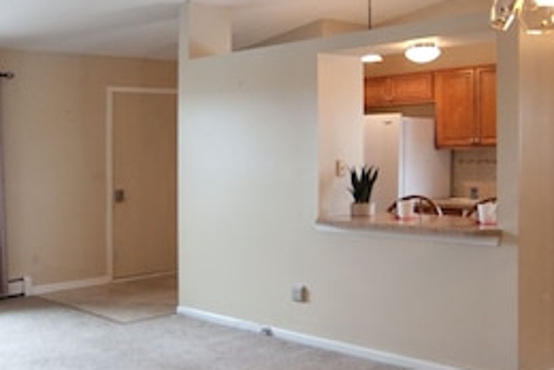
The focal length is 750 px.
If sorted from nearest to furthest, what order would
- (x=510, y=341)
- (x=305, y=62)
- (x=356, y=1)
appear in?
1. (x=510, y=341)
2. (x=305, y=62)
3. (x=356, y=1)

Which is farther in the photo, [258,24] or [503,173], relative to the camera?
[258,24]

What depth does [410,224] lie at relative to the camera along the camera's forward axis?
4.94m

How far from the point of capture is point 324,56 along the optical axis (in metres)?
5.40

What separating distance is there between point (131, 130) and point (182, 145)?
187 cm

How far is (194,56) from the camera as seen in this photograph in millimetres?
6216

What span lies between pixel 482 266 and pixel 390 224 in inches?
25.2

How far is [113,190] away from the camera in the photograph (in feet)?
25.6

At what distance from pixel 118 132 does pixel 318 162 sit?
3.13 m

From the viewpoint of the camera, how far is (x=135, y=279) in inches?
312

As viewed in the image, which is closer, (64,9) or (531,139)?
(531,139)

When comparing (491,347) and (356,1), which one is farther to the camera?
(356,1)

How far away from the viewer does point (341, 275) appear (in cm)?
526

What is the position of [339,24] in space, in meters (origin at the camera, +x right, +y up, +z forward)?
(0.61, 1.64, 7.83)

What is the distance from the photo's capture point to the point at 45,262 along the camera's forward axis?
722 centimetres

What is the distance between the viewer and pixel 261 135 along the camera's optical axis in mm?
5749

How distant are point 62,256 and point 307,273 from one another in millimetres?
3034

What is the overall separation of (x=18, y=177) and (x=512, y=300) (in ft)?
15.0

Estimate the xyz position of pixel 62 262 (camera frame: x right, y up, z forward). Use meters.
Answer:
(-2.16, -0.79, 7.38)

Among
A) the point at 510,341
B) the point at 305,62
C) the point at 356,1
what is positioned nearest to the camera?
the point at 510,341

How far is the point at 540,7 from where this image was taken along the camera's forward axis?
2.92 meters

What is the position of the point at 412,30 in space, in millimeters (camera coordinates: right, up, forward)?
(811, 960, 4830)

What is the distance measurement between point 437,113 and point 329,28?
4.45 feet
